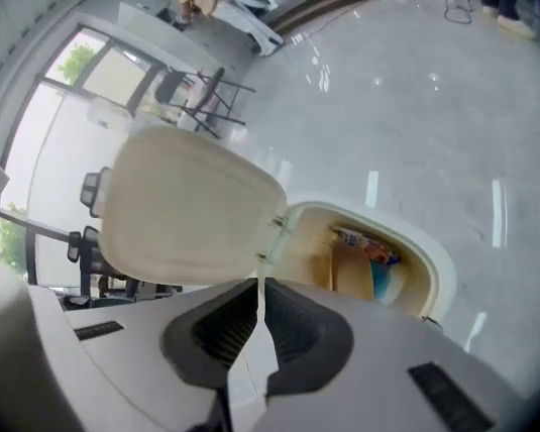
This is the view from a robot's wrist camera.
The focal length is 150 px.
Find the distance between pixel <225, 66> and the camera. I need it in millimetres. 1333 mm
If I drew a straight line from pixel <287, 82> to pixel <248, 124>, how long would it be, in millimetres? 465 mm
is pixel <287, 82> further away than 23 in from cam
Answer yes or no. Yes
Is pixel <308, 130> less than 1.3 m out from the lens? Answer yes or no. Yes
